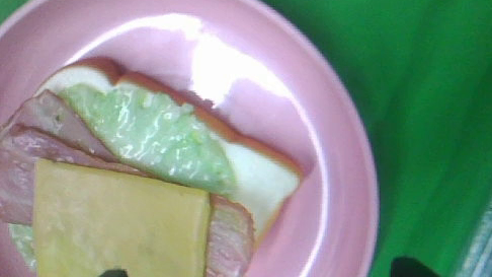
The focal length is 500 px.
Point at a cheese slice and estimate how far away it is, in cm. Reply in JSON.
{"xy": [101, 220], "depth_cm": 23.8}
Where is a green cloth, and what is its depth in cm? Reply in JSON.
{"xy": [438, 36], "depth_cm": 23.3}
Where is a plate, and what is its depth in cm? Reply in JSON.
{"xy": [177, 25], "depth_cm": 24.0}
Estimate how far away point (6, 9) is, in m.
0.256
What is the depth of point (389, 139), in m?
0.245
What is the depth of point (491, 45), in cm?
23.1
